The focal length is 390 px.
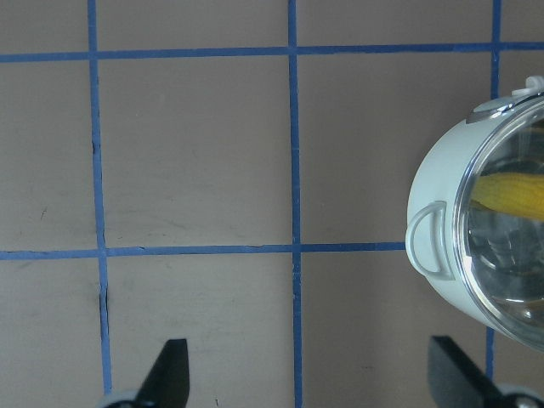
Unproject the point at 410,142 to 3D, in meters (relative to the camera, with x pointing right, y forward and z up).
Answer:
(0.163, 0.473, 0.073)

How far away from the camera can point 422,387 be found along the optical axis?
1.607ft

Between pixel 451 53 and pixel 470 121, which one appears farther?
pixel 451 53

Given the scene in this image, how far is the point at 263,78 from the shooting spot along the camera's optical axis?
469 mm

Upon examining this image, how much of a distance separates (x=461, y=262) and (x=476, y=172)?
0.260 feet

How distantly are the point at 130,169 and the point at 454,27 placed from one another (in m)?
0.42

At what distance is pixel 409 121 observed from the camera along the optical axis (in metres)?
0.47

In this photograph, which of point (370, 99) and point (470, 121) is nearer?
point (470, 121)

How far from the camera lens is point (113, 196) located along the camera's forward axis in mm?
478

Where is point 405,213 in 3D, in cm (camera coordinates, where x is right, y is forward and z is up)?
(15.7, 47.8, -1.3)

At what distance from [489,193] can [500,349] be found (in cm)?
22.3

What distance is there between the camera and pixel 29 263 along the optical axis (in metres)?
0.48

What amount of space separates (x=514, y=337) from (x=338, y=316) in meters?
0.19

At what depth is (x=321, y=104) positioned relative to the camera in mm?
471

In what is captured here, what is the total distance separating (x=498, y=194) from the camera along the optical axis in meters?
0.39

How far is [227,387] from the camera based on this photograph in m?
0.49

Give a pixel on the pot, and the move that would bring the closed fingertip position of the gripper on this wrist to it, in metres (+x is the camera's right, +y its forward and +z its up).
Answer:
(430, 186), offset (0.145, 0.239, 0.076)
